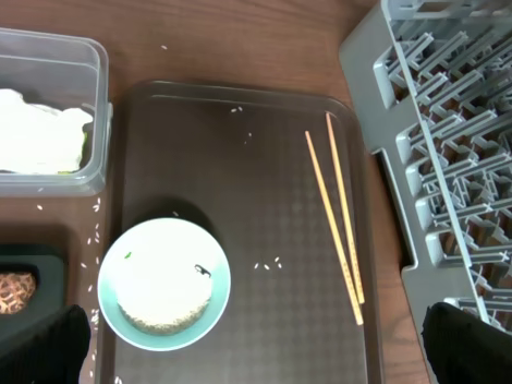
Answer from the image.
can u tell if the shallow black rectangular tray near (48, 272) is left or right of gripper
Tell me briefly. Left, judging by the image.
Along the tool's pointing axis, how far past the tip is the shallow black rectangular tray near (48, 272)? Tell me briefly. 204 millimeters forward.
